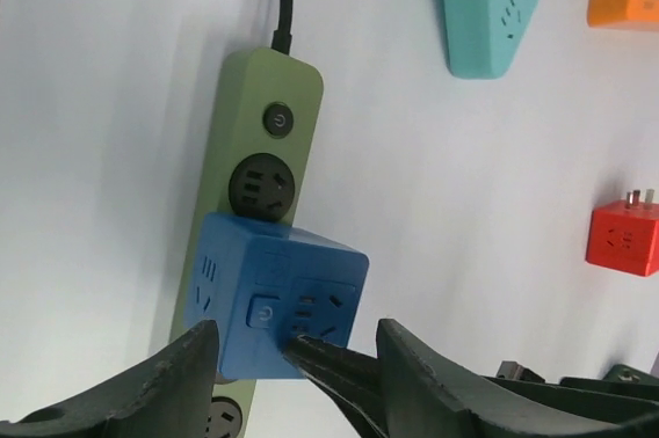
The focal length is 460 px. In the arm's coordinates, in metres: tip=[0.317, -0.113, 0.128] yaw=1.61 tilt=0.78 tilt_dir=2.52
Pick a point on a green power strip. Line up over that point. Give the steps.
Green power strip: pixel (262, 80)
Where the gripper would land: (259, 295)
Gap right in the image ≈ 0.034 m
Gap up in the image ≈ 0.081 m
Image right, in the arm's axes = (cos(yaw), sin(yaw)) = (cos(1.61), sin(1.61)) = (-0.039, 0.999)
Image up, in the arm's axes = (-sin(yaw), cos(yaw)) = (-0.999, -0.039)
Move = gap right · image right + gap up · image up = 0.034 · (-0.039, 0.999) + 0.081 · (-0.999, -0.039) = (-0.082, 0.031) m
Target = tip + move = (0.317, -0.113) + (-0.082, 0.031) = (0.235, -0.082) m
Distance to move = √((-0.082)² + 0.031²) = 0.088 m
Lined up already (within 0.02 m)? 0.088 ≥ 0.02, so no
